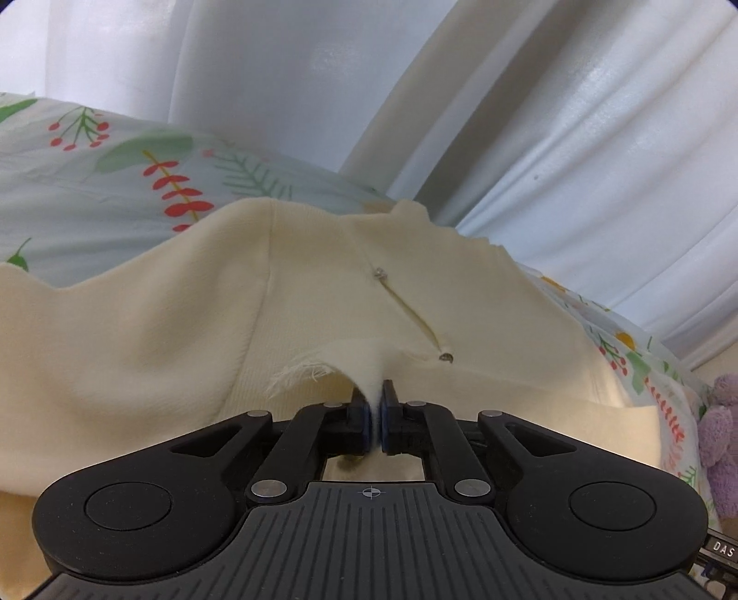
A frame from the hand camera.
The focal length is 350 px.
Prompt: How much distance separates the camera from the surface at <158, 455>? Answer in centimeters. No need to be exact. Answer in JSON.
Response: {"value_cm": 6}

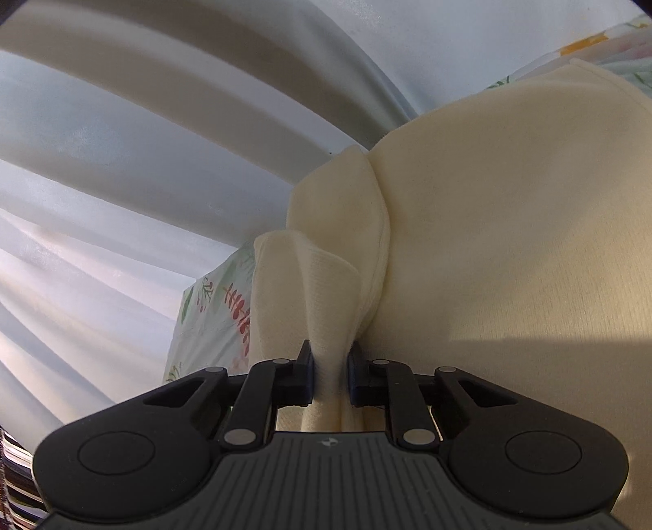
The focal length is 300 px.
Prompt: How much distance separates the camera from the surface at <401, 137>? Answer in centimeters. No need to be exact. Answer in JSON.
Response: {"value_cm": 20}

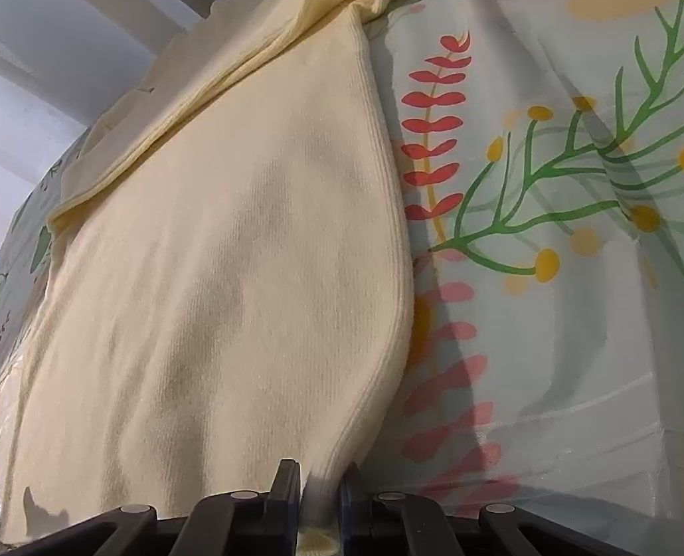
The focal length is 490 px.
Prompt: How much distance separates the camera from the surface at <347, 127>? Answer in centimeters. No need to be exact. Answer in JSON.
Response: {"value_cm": 25}

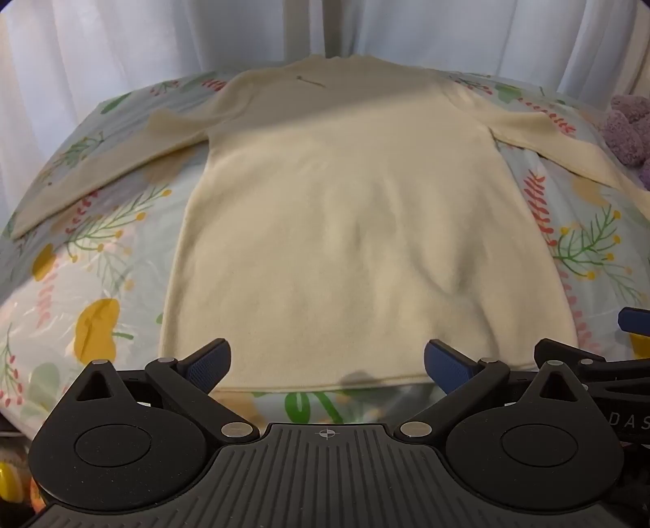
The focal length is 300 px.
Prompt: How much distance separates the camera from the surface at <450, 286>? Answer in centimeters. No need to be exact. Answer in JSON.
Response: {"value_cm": 23}

